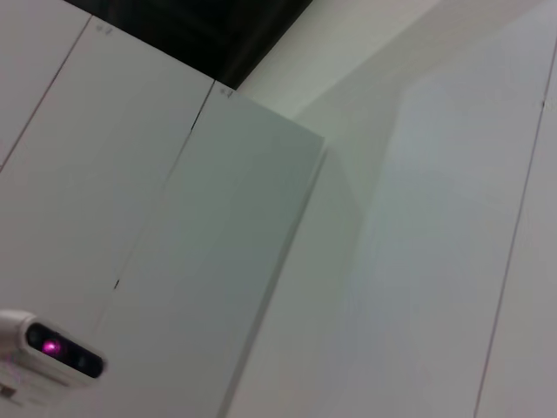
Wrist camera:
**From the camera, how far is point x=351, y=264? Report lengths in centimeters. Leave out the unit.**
106.4

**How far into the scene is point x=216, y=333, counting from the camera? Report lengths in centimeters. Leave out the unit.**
134.0

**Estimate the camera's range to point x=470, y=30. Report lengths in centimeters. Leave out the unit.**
103.6

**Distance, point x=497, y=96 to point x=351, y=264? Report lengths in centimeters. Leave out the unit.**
41.4

